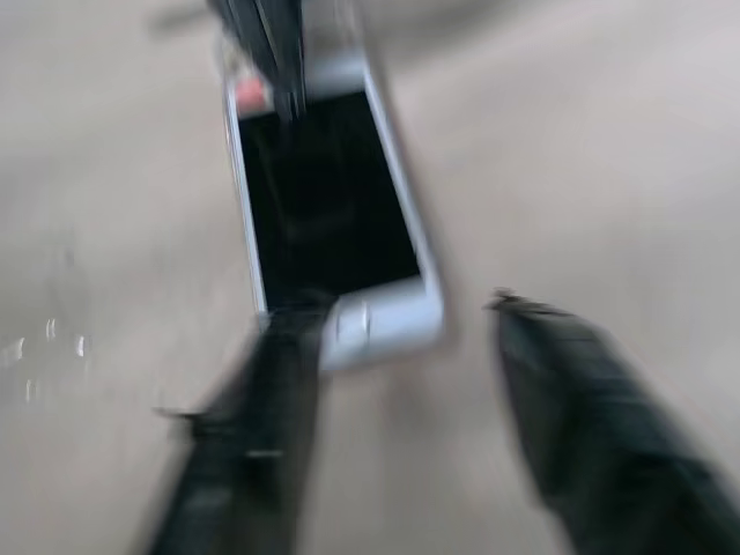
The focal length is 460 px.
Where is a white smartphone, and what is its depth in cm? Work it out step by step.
Position in the image: (342, 145)
Edge pixels: (245, 229), (412, 198)
Size in pixels = √((412 − 245)² + (229 − 198)²) = 170 px
Real size ≈ 6.0 cm
Depth = focal length × real size / size in pixels = 460 × 6.0 / 170 = 16.2 cm
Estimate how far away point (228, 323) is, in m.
0.157
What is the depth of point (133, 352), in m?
0.156
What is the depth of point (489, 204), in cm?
16.4
